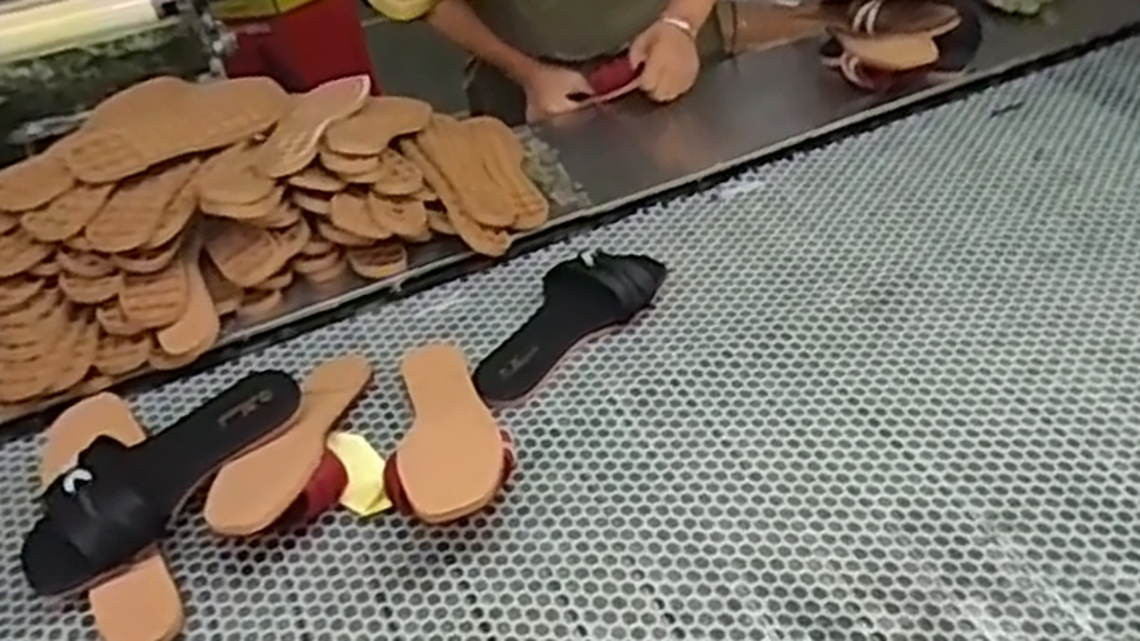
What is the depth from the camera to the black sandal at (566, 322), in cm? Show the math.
Edges: (477, 390), (659, 261)
Physical span across the line of sight: about 22.6 cm
Apparent span = sqrt((659 - 477)^2 + (390 - 261)^2) = 223 px
Focal length: about 1010 px
Depth = focal length * physical span / apparent span = 1010 * 22.6 / 223 = 102.4 cm
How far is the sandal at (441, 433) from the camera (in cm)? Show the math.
Edges: (454, 344), (431, 523)
Physical span across the line of sight: about 16.3 cm
Apparent span = sqrt((454 - 431)^2 + (523 - 344)^2) = 180 px
Depth = focal length * physical span / apparent span = 1010 * 16.3 / 180 = 91.5 cm
